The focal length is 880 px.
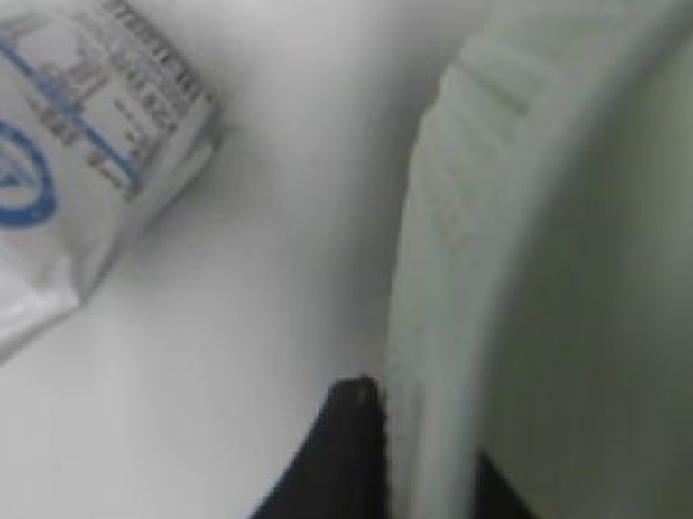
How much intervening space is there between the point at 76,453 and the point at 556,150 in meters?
0.14

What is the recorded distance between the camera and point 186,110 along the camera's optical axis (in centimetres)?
16.9

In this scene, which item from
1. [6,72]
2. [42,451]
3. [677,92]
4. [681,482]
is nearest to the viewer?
[6,72]

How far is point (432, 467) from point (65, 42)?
8.8 cm

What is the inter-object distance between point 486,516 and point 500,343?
93 millimetres

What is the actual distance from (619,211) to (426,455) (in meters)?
0.09

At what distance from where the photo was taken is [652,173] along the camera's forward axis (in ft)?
0.56

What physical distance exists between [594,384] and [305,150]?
80 millimetres

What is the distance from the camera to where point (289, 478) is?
93 millimetres

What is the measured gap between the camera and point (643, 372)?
0.598ft

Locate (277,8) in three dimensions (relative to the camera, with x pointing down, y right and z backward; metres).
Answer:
(-0.054, -0.015, -0.186)

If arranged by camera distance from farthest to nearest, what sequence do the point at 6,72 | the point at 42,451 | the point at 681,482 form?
the point at 42,451
the point at 681,482
the point at 6,72

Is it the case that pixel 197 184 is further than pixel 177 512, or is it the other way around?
pixel 177 512

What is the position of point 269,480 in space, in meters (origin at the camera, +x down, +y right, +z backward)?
(0.055, -0.019, -0.224)

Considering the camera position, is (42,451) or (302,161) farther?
(42,451)

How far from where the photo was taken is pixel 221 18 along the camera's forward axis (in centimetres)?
18.7

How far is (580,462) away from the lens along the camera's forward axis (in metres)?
0.19

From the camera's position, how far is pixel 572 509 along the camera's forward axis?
0.19 metres

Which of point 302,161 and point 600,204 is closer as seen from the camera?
point 600,204

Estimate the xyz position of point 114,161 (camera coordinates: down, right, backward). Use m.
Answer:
(-0.014, -0.032, -0.123)

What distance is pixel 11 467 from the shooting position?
223 mm

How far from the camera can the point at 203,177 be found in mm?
199

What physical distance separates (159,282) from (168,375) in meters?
0.02
